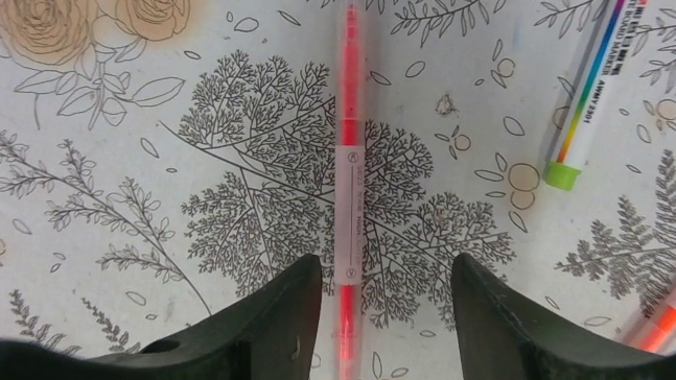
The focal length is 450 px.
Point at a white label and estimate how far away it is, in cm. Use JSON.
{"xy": [348, 153], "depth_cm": 15.7}
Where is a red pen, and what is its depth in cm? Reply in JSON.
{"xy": [351, 120], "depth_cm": 15.4}
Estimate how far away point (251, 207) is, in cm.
16.6
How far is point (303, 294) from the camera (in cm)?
11.8
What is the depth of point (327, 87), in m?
0.156
